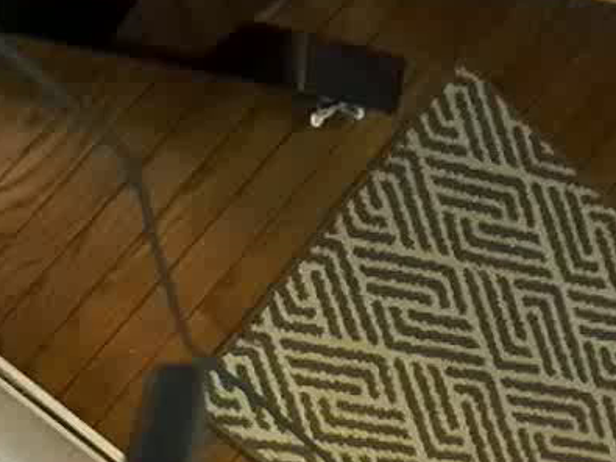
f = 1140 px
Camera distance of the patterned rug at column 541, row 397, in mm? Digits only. 1570
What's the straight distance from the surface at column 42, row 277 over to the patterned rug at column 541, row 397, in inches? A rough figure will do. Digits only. 27
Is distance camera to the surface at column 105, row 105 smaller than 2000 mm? yes
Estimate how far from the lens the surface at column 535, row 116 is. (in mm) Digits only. 1563
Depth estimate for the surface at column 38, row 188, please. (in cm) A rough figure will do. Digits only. 140
